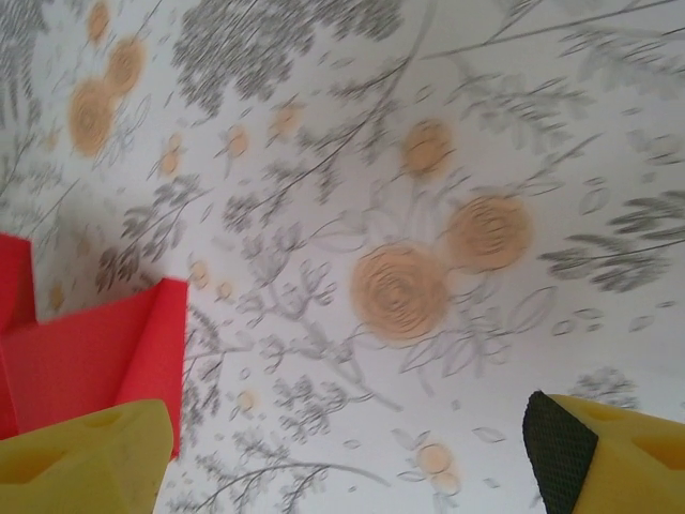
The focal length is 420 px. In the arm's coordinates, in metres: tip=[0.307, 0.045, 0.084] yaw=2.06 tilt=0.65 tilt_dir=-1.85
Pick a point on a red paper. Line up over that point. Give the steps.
Red paper: pixel (110, 339)
Where the gripper would land: (442, 349)
Offset right in the image ≈ -0.149 m
Offset up in the image ≈ -0.002 m
Image right, in the arm's axes = (cos(yaw), sin(yaw)) = (cos(2.06), sin(2.06)) = (-0.470, 0.883)
Image up, in the arm's axes = (-sin(yaw), cos(yaw)) = (-0.883, -0.470)
Move = offset right * image right + offset up * image up = -0.149 * (-0.470, 0.883) + (-0.002) * (-0.883, -0.470) = (0.072, -0.131) m
New position = tip + move = (0.307, 0.045) + (0.072, -0.131) = (0.379, -0.086) m
Length of the move = sqrt(0.072^2 + (-0.131)^2) = 0.149 m
Lined up before moving (within 0.02 m)? 0.149 >= 0.02, so no
